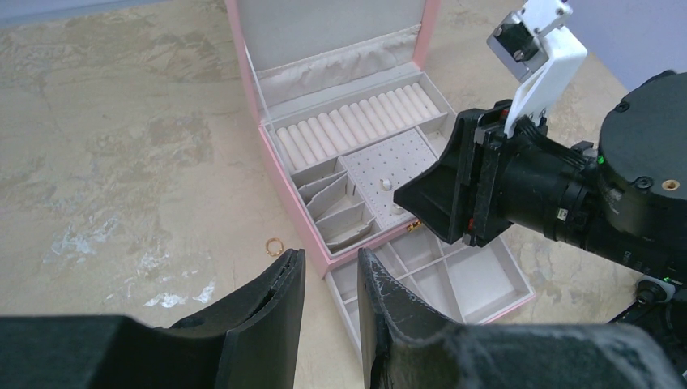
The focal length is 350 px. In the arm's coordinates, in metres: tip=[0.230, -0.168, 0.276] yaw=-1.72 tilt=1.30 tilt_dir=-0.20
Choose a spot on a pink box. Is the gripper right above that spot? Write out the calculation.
Pink box: pixel (354, 115)
Spot straight below the gripper: (302, 327)
Error right in the image ≈ 0.046 m
Error up in the image ≈ 0.235 m
Image right, in the arm's axes = (cos(yaw), sin(yaw)) = (cos(-1.72), sin(-1.72)) = (-0.149, -0.989)
Image up, in the arm's axes = (-sin(yaw), cos(yaw)) = (0.989, -0.149)
Move = error right × image right + error up × image up = 0.046 × (-0.149, -0.989) + 0.235 × (0.989, -0.149) = (0.226, -0.081) m
Target = tip + move = (0.230, -0.168) + (0.226, -0.081) = (0.456, -0.249) m
Distance to move = √(0.226² + (-0.081)²) = 0.240 m
Lined up (within 0.02 m)? 0.240 ≥ 0.02, so no
